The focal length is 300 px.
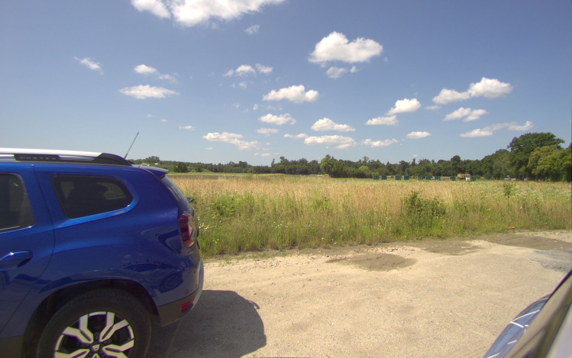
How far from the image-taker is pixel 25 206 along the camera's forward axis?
2.02 m

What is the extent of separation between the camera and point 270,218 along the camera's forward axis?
287 inches

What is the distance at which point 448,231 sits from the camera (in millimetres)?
7835

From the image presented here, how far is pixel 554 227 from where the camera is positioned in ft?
29.4

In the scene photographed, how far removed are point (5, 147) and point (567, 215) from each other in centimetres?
1354

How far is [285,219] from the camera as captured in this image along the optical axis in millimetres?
6809

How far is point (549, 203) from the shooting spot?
10298 millimetres

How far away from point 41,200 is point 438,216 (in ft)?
29.2

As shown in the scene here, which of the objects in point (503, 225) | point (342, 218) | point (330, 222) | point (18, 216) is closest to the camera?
point (18, 216)

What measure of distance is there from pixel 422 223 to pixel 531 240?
2.52 m

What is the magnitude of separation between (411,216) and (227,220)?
536 centimetres

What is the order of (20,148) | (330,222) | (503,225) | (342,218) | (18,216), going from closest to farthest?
(18,216), (20,148), (330,222), (342,218), (503,225)

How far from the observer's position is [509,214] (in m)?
9.51

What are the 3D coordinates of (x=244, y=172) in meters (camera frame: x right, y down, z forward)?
(-4.19, -0.35, 33.20)

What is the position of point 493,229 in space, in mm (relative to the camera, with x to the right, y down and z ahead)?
(5940, 1467, 8326)

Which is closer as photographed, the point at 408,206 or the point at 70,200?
the point at 70,200

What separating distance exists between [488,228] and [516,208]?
267cm

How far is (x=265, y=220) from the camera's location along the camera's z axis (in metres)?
7.22

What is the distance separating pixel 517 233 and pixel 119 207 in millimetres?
9679

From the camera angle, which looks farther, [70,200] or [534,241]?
[534,241]

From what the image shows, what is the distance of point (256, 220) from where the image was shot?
7.40 metres

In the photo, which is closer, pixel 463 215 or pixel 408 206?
pixel 408 206

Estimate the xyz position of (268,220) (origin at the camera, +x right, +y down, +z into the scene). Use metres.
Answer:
(-0.34, 1.06, 7.33)
